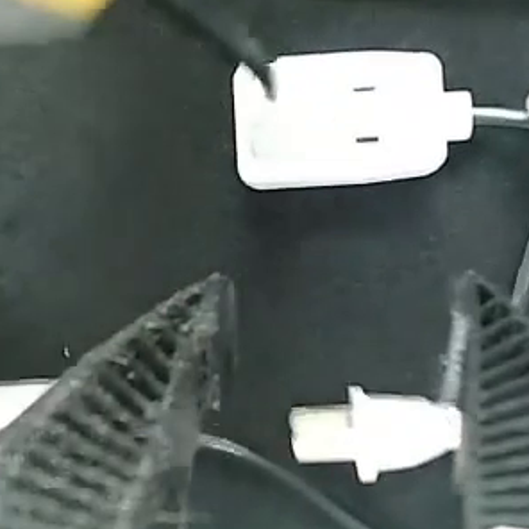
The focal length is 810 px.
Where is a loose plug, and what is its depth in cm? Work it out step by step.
Location: (369, 433)
Opposite edges: (366, 483), (380, 393)
Span in the image = sqrt((380 - 366)^2 + (483 - 393)^2) = 91 px
Physical span: about 2.3 cm
Distance from the camera = focal length * physical span / span in the image = 810 * 2.3 / 91 = 20.5 cm
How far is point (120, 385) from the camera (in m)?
0.106
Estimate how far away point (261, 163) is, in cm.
18.9
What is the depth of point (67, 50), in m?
0.207
